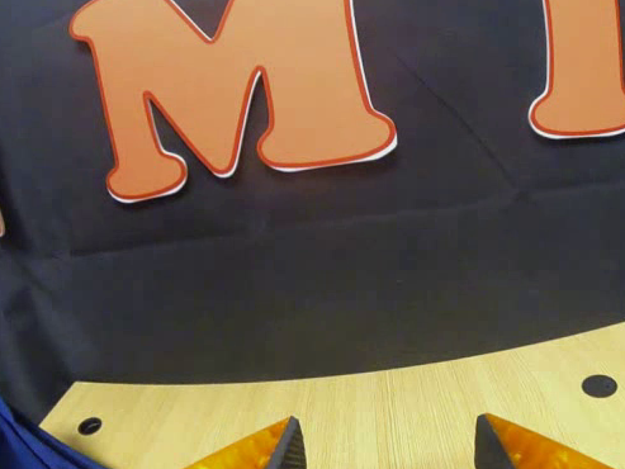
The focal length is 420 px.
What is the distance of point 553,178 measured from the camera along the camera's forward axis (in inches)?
15.36

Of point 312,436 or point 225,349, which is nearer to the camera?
point 312,436

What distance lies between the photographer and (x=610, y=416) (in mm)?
352

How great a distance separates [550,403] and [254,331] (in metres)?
0.421

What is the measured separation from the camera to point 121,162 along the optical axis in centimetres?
43.3

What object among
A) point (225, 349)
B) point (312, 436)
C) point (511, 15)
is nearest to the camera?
point (511, 15)

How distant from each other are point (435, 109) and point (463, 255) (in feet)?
0.653

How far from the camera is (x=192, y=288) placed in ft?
1.694

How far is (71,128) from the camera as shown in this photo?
41.8cm

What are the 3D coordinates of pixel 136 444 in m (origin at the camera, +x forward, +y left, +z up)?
(0.503, 0.287, -0.354)

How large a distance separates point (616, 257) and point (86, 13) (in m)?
0.760

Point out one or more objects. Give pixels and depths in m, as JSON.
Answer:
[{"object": "worktop", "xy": [389, 417], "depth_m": 0.483}]

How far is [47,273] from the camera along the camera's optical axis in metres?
0.537

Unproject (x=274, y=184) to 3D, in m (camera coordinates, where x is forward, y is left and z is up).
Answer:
(0.431, 0.042, 0.061)

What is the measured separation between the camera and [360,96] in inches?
14.69

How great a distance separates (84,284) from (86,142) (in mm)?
243

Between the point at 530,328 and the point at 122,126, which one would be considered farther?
the point at 530,328

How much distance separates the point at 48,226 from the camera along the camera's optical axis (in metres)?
0.492
